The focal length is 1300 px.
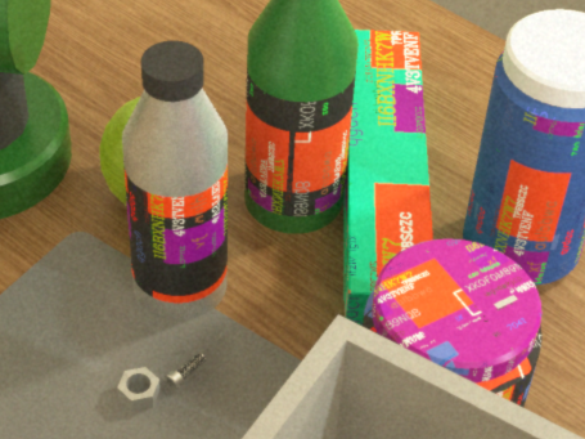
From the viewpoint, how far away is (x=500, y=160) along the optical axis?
0.688m

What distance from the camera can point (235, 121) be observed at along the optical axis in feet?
2.730

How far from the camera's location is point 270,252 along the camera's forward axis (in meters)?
0.757

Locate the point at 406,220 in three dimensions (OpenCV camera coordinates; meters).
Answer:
(0.063, 0.001, 0.726)

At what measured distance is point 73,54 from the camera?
871mm

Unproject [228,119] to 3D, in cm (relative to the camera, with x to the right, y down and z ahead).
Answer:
(-4.1, -6.4, 83.4)

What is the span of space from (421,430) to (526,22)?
0.224m

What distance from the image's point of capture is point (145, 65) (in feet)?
2.016

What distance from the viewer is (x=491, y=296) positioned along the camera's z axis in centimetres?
60.0

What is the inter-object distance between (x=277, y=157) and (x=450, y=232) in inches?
4.75

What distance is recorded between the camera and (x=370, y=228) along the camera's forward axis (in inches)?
28.37

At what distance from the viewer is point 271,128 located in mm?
711

